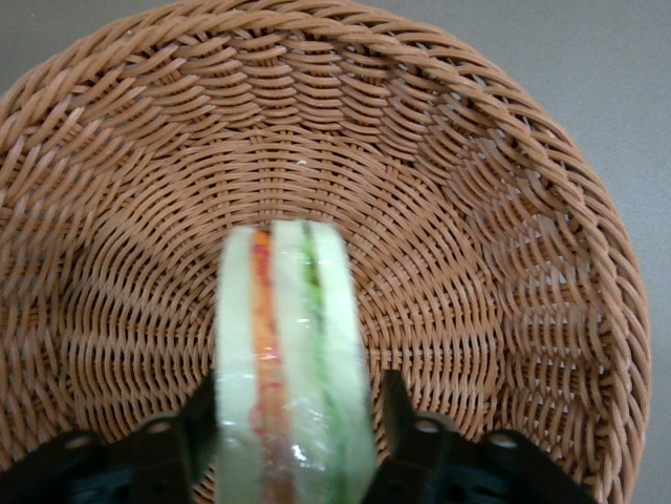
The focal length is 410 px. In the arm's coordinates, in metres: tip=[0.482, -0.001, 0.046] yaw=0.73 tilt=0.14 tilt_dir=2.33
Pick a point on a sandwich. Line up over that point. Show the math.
Sandwich: at (294, 369)
Where the gripper would land: (308, 387)
Gap right in the picture ≈ -0.002 m
Gap up in the picture ≈ 0.019 m
Picture right, in the arm's axes = (cos(yaw), sin(yaw)) = (cos(0.73), sin(0.73)) = (0.745, 0.667)
Picture up, in the arm's axes = (-sin(yaw), cos(yaw)) = (-0.667, 0.745)
Move = gap right × picture right + gap up × picture up = -0.002 × (0.745, 0.667) + 0.019 × (-0.667, 0.745) = (-0.014, 0.013) m
Goal = tip + move = (0.482, -0.001) + (-0.014, 0.013) = (0.468, 0.012) m
Distance to move = √((-0.014)² + 0.013²) = 0.019 m
Lined up before the move (within 0.02 m)? 0.019 < 0.02, so yes
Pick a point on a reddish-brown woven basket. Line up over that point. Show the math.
Reddish-brown woven basket: at (494, 263)
Where the gripper would land: (308, 387)
Gap right in the picture ≈ 0.084 m
Gap up in the picture ≈ 0.048 m
Picture right, in the arm's axes = (cos(yaw), sin(yaw)) = (cos(0.73), sin(0.73)) = (0.745, 0.667)
Picture up, in the arm's axes = (-sin(yaw), cos(yaw)) = (-0.667, 0.745)
Move = gap right × picture right + gap up × picture up = 0.084 × (0.745, 0.667) + 0.048 × (-0.667, 0.745) = (0.031, 0.092) m
Goal = tip + move = (0.482, -0.001) + (0.031, 0.092) = (0.513, 0.091) m
Distance to move = √(0.031² + 0.092²) = 0.097 m
Lined up before the move (within 0.02 m)? 0.097 ≥ 0.02, so no
